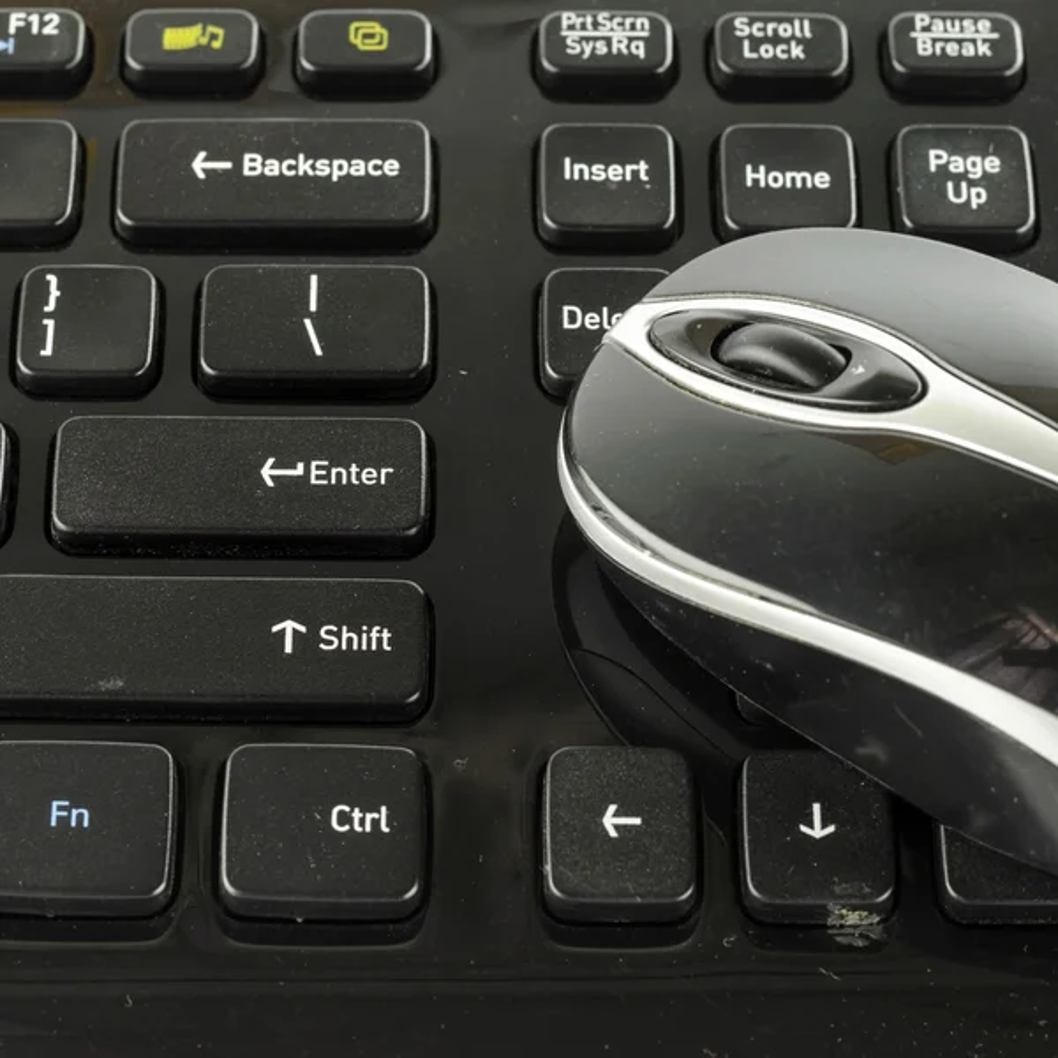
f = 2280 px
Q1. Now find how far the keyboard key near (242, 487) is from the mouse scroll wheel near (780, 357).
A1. 0.056 m

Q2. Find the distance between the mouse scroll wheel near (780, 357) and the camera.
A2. 0.221 m

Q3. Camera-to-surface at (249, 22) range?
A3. 0.253 m

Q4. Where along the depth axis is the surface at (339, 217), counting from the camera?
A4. 0.244 m

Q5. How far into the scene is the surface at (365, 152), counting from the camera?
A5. 0.247 m

